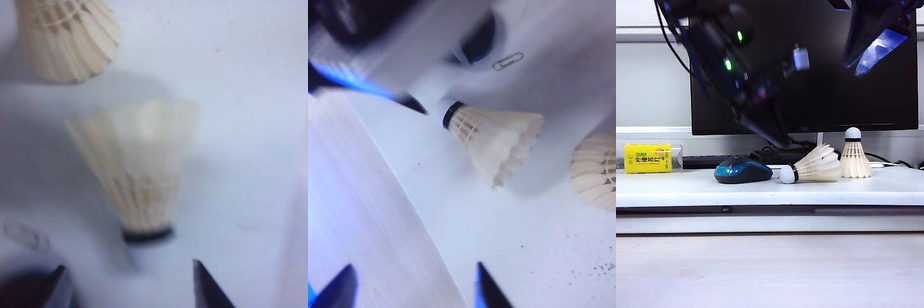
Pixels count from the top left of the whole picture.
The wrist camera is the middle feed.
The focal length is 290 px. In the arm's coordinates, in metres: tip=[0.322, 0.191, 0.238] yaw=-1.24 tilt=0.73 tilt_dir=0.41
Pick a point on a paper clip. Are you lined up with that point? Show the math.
Paper clip: pixel (508, 61)
Where the gripper would land if it went straight down: (449, 228)
Error right in the image ≈ 0.052 m
Error up in the image ≈ 0.150 m
Image right, in the arm's axes = (cos(yaw), sin(yaw)) = (cos(-1.24), sin(-1.24)) = (0.325, -0.946)
Image up, in the arm's axes = (-sin(yaw), cos(yaw)) = (0.946, 0.325)
Move = error right × image right + error up × image up = 0.052 × (0.325, -0.946) + 0.150 × (0.946, 0.325) = (0.159, 0.000) m
Target = tip + move = (0.322, 0.191) + (0.159, 0.000) = (0.481, 0.191) m
Length of the move = √(0.159² + 0.000²) = 0.159 m
Lined up (within 0.02 m)? 0.159 ≥ 0.02, so no
